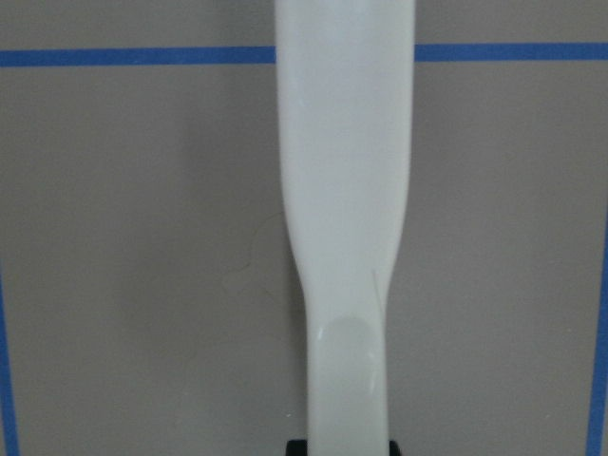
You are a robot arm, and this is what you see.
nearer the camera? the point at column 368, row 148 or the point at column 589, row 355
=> the point at column 368, row 148
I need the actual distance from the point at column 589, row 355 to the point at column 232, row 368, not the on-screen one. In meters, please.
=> 0.235 meters
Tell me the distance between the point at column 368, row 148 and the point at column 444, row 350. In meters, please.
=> 0.202 meters
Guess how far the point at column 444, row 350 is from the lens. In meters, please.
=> 0.289 meters
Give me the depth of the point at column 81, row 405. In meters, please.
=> 0.303 meters
